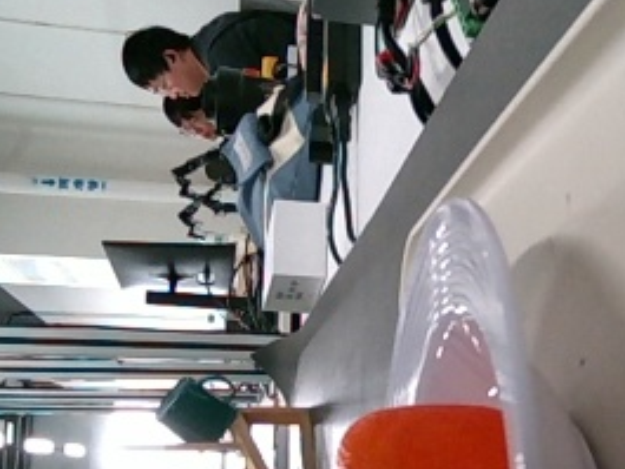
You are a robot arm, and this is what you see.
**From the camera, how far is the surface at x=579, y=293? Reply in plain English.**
Along the camera's viewing axis, the surface at x=579, y=293 is 239mm out.

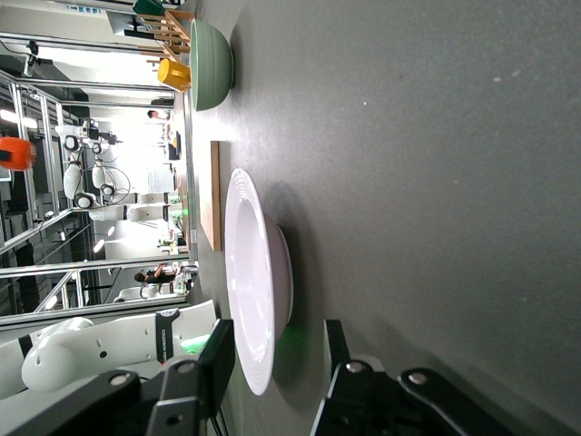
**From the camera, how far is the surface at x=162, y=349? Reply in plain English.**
Along the camera's viewing axis, the surface at x=162, y=349 is 795mm out.

